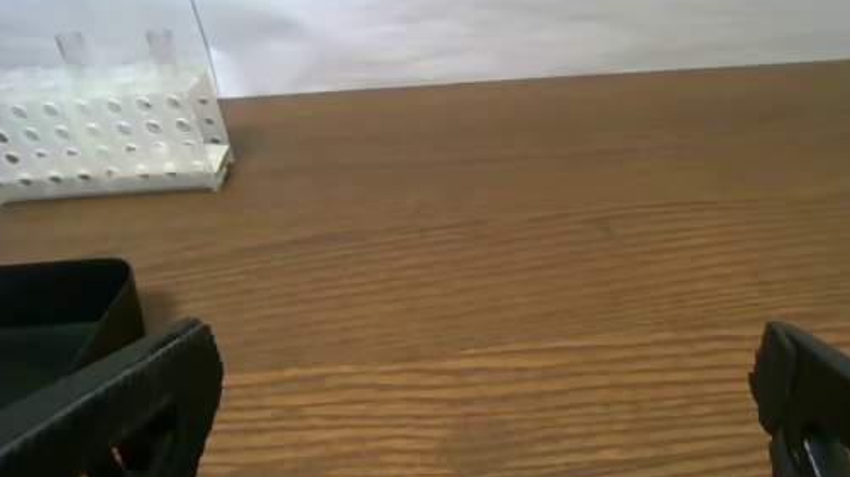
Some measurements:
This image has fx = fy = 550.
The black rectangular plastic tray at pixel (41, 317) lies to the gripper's left.
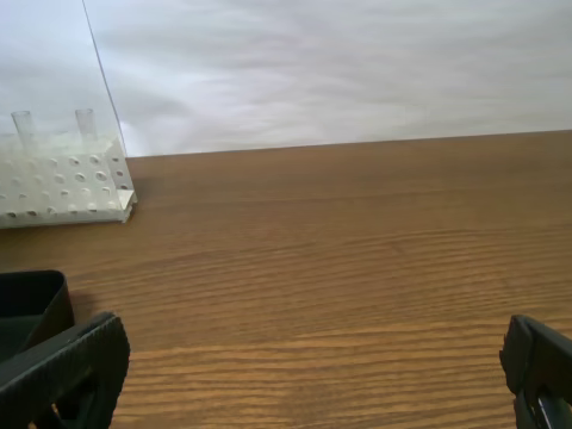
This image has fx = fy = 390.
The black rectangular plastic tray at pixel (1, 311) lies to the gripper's left.
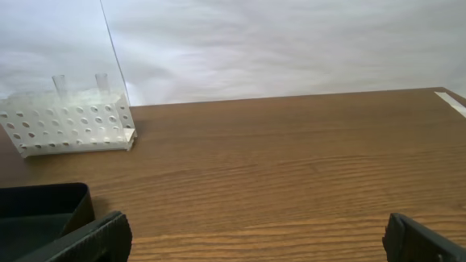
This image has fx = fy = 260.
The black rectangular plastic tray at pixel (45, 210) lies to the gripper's left.
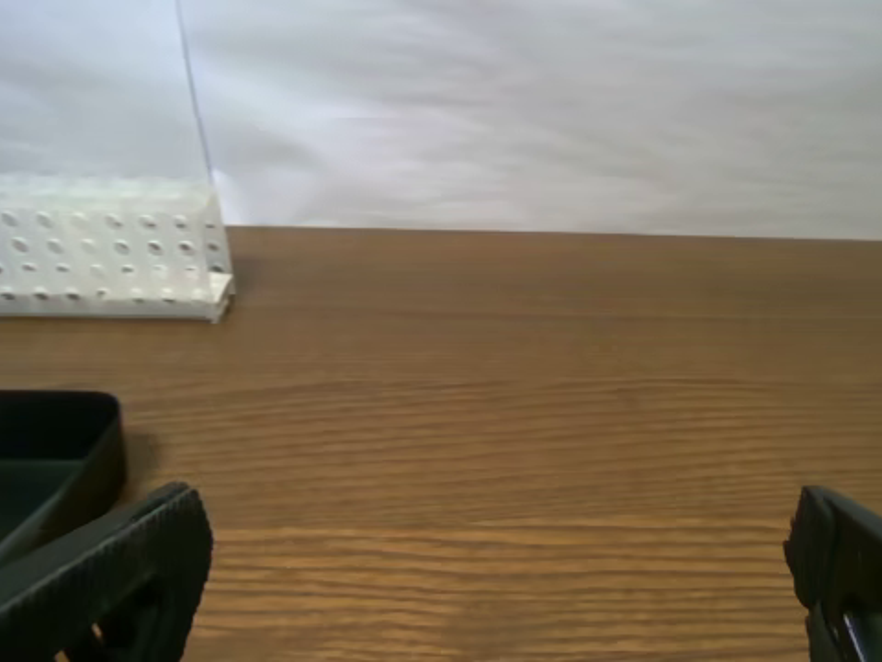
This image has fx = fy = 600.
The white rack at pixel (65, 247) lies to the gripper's left.
